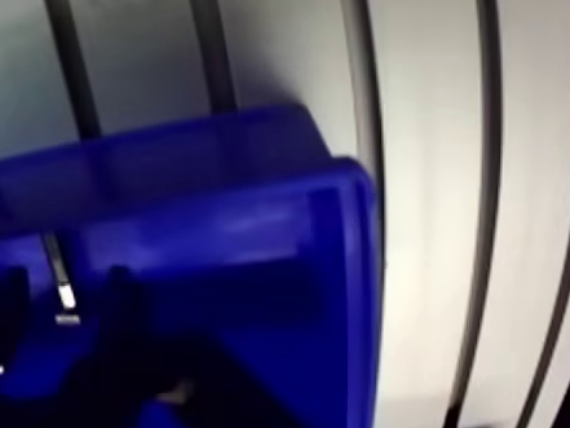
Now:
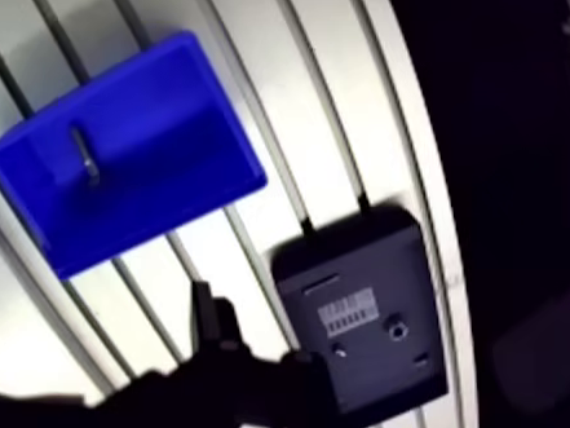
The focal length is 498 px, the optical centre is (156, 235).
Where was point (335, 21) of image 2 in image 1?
[547, 176]
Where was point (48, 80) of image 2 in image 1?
[27, 116]
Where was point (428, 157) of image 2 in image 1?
[553, 388]
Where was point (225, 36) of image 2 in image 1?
[373, 138]
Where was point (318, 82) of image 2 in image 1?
[477, 257]
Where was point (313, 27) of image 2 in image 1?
[515, 175]
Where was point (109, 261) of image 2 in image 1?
hidden
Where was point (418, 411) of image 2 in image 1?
out of view
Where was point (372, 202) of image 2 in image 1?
[462, 425]
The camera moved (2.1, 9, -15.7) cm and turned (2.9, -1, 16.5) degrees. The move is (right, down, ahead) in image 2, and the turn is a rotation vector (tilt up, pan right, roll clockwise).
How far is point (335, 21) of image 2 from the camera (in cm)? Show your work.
Match in image 1: (547, 176)
Lens distortion: too large to triangulate
Depth ~ 30.8 cm
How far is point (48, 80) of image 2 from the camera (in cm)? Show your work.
Match in image 1: (27, 116)
Lens distortion: too large to triangulate
Depth ~ 33.8 cm
